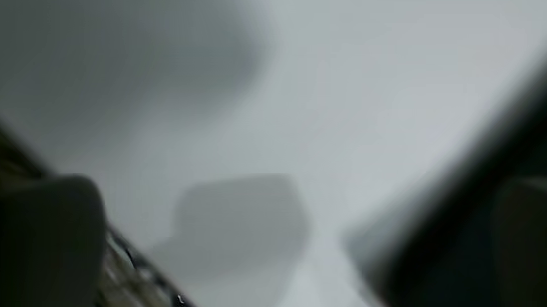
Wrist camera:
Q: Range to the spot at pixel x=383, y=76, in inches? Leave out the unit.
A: 7
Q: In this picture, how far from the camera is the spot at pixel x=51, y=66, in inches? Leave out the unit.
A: 7
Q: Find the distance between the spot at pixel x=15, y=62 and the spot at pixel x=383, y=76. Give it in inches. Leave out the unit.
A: 4
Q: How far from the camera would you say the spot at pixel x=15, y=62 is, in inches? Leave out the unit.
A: 7
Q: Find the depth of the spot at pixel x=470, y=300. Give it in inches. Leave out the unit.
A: 7
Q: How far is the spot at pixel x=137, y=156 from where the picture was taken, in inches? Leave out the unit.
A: 7
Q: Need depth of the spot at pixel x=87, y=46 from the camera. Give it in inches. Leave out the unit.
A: 7
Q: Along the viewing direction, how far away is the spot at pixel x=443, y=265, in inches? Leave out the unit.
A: 7
